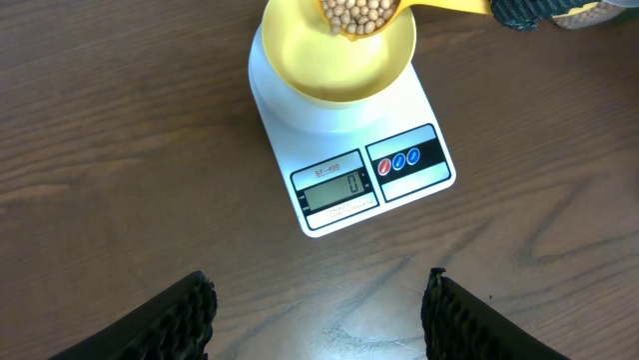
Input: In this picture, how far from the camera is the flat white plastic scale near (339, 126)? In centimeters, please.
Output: 28.0 cm from the camera.
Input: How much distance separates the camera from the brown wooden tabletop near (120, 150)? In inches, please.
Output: 12.4 in or so.
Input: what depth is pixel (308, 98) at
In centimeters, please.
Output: Looks like 23.7 cm.
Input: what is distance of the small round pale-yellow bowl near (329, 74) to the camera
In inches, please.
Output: Somewhere near 11.1 in.
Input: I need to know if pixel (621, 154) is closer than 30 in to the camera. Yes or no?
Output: yes
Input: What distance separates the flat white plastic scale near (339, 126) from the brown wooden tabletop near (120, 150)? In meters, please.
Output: I get 0.216 m.
